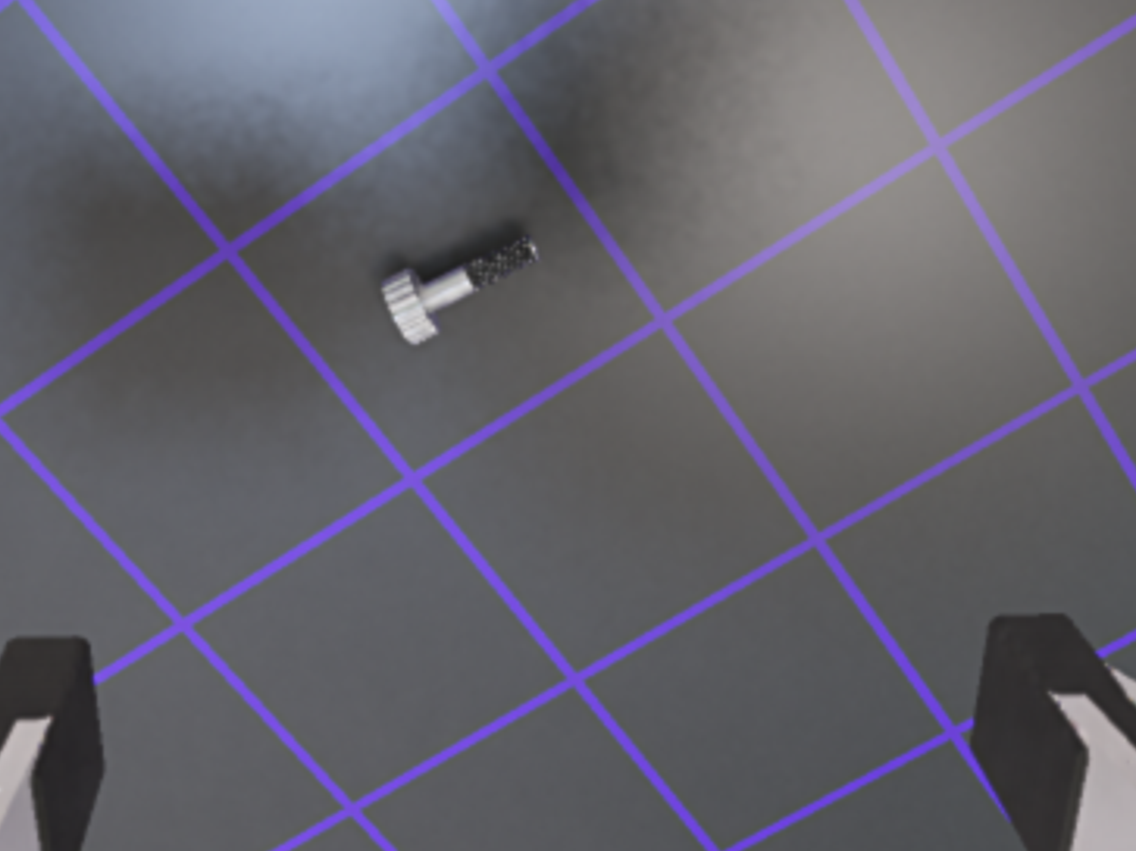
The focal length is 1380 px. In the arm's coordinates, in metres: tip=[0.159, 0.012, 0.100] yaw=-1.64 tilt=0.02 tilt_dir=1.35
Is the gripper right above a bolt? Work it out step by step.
Bolt: pixel (449, 289)
Spot straight below the gripper: (499, 331)
Gap right in the picture ≈ -0.008 m
Gap up in the picture ≈ 0.008 m
Picture right, in the arm's axes = (cos(yaw), sin(yaw)) = (cos(-1.64), sin(-1.64)) = (-0.069, -0.998)
Picture up, in the arm's axes = (-sin(yaw), cos(yaw)) = (0.998, -0.069)
Move = gap right · picture right + gap up · picture up = -0.008 · (-0.069, -0.998) + 0.008 · (0.998, -0.069) = (0.009, 0.007) m
Goal = tip + move = (0.159, 0.012) + (0.009, 0.007) = (0.168, 0.019) m
Length of the move = √(0.009² + 0.007²) = 0.011 m
Lined up (within 0.02 m)? 0.011 < 0.02, so yes
